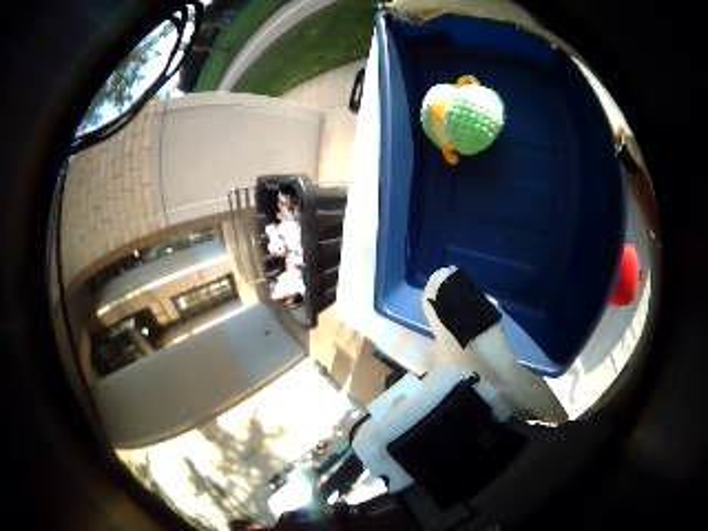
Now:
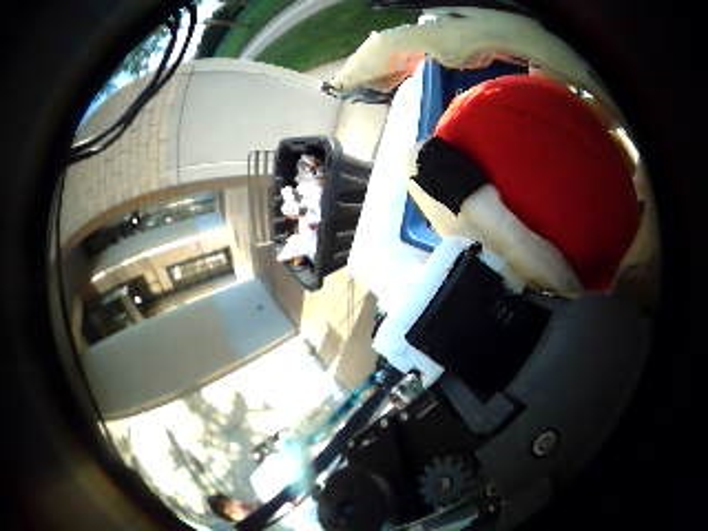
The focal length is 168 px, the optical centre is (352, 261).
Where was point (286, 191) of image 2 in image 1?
[270, 230]
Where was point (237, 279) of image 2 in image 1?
[243, 305]
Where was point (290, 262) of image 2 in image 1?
[284, 300]
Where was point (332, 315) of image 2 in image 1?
[339, 336]
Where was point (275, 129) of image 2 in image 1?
[257, 160]
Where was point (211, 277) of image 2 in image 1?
[217, 304]
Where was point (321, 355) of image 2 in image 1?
[333, 374]
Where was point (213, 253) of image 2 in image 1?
[216, 280]
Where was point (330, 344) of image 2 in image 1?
[341, 363]
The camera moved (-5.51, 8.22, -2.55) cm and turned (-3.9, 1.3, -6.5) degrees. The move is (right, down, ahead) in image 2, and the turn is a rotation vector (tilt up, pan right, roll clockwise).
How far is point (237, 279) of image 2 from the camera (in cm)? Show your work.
In image 1: (243, 305)
Lens distortion: too large to triangulate
Depth by eye ≈ 384.1 cm
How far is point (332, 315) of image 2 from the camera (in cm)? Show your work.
In image 1: (339, 336)
Lens distortion: small
Without the rotation = (339, 336) rotated by (3.9, -1.3, 6.5) degrees = (328, 321)
Disparity in y = 321 - 315 = 6 px, too small to triangulate
Depth by eye ≈ 209.3 cm
